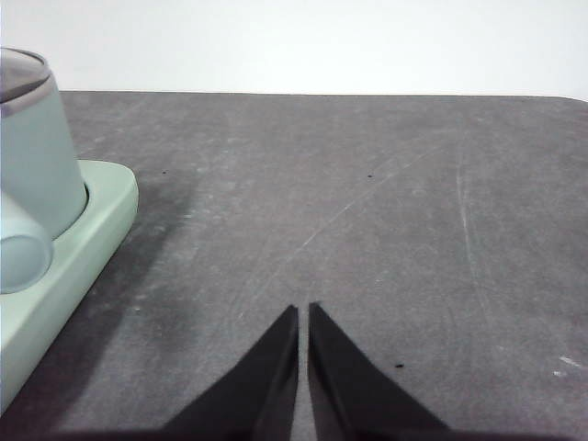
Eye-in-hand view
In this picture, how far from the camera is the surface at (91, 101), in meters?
approx. 0.650m
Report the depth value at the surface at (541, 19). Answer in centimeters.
approx. 61.3cm
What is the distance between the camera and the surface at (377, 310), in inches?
approx. 11.3in
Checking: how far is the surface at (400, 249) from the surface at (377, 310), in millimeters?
approx. 74mm
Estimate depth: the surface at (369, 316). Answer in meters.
approx. 0.281m
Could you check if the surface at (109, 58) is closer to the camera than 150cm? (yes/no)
yes
